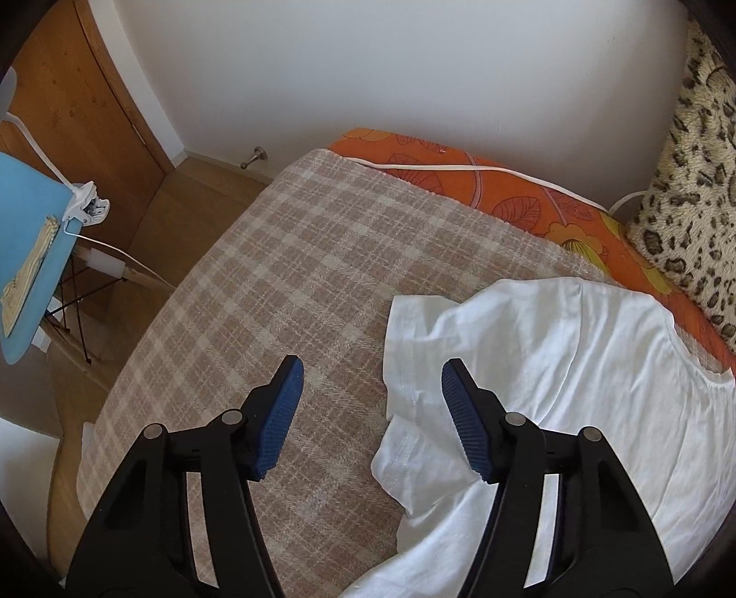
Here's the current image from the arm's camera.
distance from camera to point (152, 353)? The camera is 7.8 inches from point (152, 353).
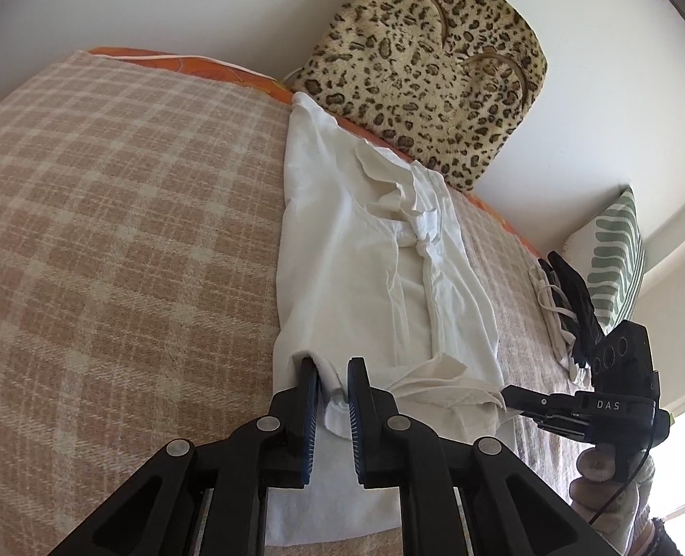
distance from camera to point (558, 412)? The camera is 6.8 inches from point (558, 412).
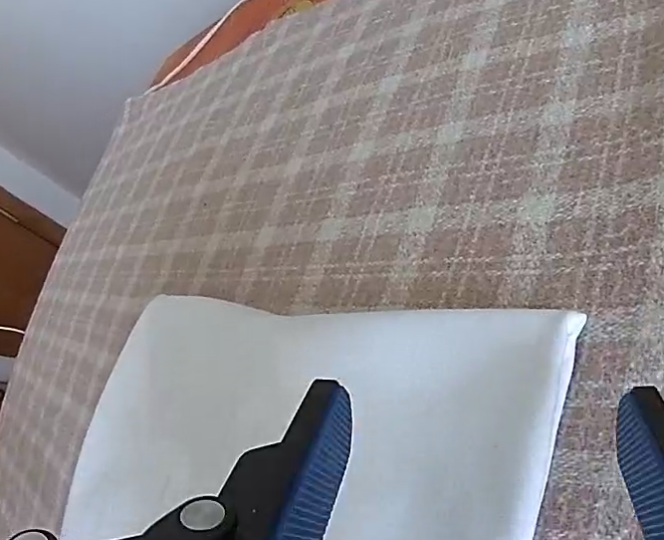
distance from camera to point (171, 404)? The camera is 10.1 inches from point (171, 404).
